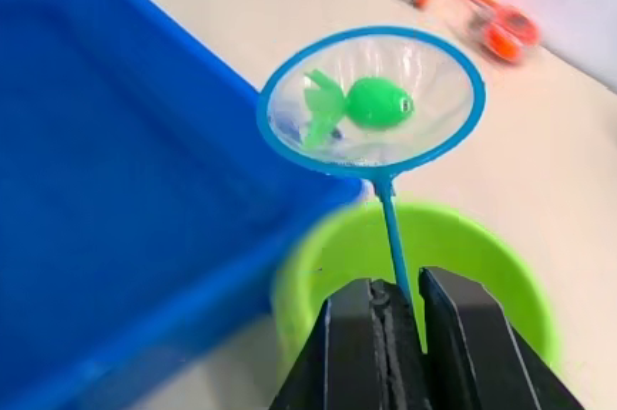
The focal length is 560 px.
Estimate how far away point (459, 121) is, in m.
0.17
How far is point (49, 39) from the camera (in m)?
0.37
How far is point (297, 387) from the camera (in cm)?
6.6
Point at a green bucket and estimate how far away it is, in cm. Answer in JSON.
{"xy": [463, 254], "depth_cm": 26.7}
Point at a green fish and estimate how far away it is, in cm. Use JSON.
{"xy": [375, 104], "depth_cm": 18.1}
